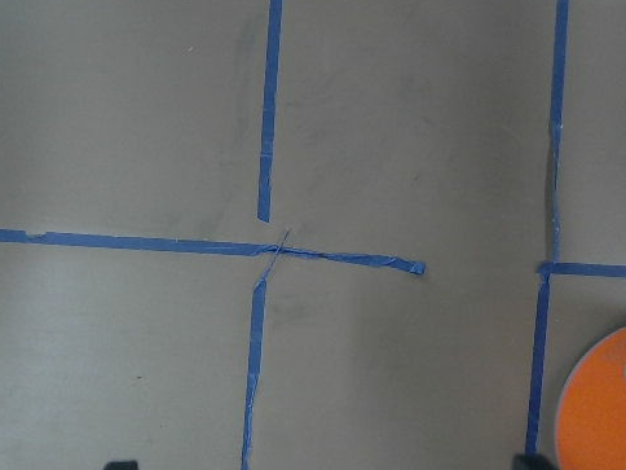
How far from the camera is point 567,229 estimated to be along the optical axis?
20.16 inches

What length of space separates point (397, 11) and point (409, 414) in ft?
1.082

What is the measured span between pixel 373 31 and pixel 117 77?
0.209 meters

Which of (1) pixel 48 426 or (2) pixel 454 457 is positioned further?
(2) pixel 454 457

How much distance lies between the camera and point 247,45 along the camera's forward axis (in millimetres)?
484

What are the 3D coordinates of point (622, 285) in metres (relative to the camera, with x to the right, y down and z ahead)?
(0.259, 0.043, 0.517)

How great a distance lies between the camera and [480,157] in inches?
19.86

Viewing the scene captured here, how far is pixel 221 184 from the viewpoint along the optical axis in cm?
48.2

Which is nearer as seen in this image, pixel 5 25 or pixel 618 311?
pixel 5 25

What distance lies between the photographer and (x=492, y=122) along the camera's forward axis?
505 mm

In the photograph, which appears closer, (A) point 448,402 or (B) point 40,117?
(B) point 40,117

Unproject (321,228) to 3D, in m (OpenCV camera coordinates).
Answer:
(0.007, -0.005, 0.491)

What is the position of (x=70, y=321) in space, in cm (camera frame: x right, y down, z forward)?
(-19.4, 6.9, 46.9)

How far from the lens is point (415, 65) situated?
49.8 cm

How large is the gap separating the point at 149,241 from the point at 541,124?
0.334 meters

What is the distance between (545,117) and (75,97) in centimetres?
38.1

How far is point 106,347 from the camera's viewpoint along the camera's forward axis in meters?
0.472

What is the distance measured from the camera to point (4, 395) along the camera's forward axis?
1.519 feet

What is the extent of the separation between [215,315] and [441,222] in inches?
7.88

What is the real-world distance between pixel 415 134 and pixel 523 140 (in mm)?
90

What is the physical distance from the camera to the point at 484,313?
505 millimetres
